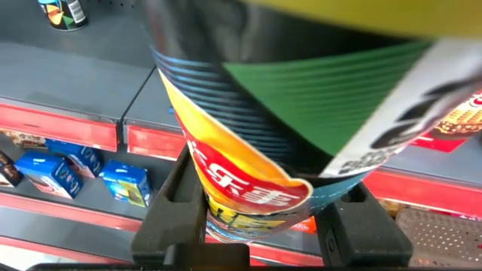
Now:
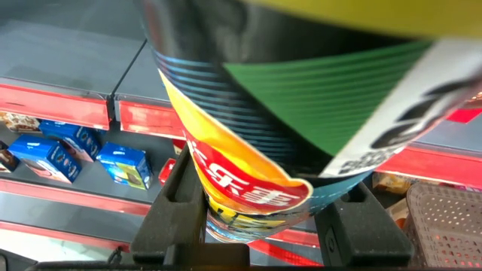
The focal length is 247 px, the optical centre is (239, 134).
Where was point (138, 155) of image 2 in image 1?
[140, 173]
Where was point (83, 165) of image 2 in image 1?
[85, 181]
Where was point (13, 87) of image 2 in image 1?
[30, 111]
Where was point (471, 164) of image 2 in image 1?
[454, 192]
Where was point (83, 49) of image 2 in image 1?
[96, 75]
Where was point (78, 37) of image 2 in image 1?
[91, 64]
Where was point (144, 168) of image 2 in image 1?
[145, 186]
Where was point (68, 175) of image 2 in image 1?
[70, 191]
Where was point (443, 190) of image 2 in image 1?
[430, 215]
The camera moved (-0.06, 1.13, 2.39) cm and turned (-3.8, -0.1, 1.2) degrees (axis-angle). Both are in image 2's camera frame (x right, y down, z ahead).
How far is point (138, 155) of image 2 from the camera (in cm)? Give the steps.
Same point in image 1: (140, 173)
Lens distortion: small
With the camera's turn undone = (140, 173) rotated by (3.8, 0.1, -1.2) degrees = (142, 158)
Shift in x = 142 - 138 = 4 px, too small to triangulate
Estimated depth ~ 64.2 cm
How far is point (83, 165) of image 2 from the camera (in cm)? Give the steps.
Same point in image 1: (85, 181)
Lens distortion: small
With the camera's turn undone = (85, 181) rotated by (3.8, 0.1, -1.2) degrees = (88, 167)
Shift in x = 88 - 83 = 5 px, too small to triangulate
Estimated depth ~ 73.4 cm
